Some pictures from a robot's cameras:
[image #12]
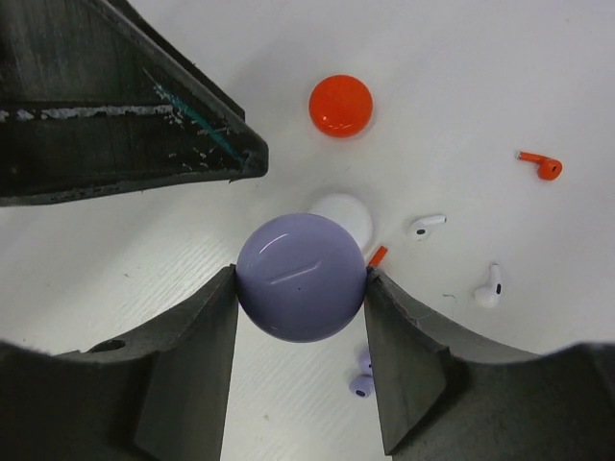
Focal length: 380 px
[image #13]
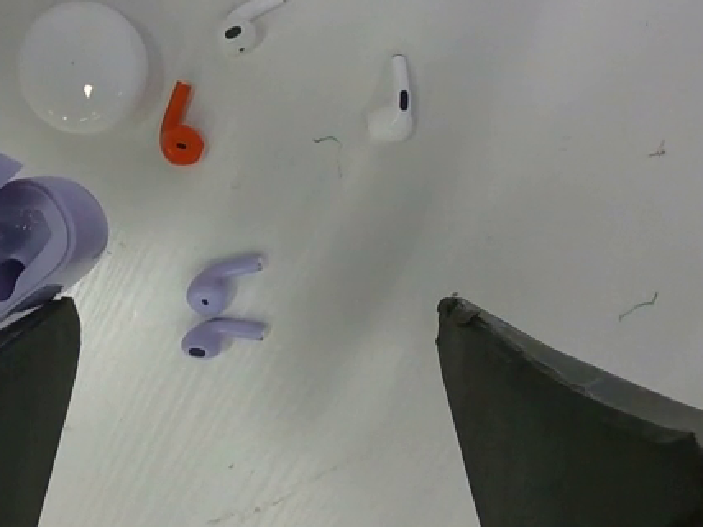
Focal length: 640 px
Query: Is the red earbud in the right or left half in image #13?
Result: Left
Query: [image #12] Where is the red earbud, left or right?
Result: Right
